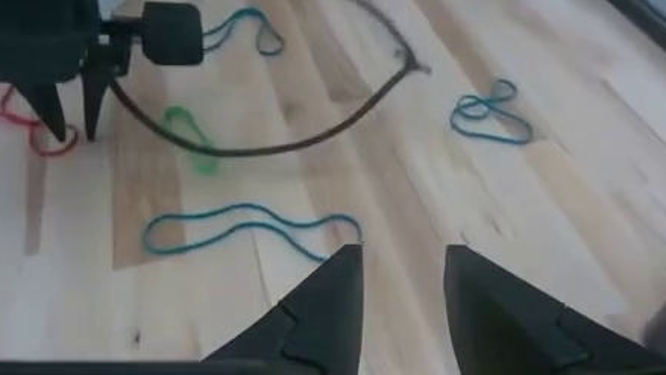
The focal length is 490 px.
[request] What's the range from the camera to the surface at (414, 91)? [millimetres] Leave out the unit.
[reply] 435
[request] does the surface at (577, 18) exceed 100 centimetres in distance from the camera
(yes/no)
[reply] No.
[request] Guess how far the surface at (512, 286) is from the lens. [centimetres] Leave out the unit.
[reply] 8.2
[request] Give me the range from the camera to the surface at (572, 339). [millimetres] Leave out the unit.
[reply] 64
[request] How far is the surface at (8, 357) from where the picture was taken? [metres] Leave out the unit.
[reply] 0.282
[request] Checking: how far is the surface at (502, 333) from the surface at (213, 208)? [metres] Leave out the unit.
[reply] 0.296
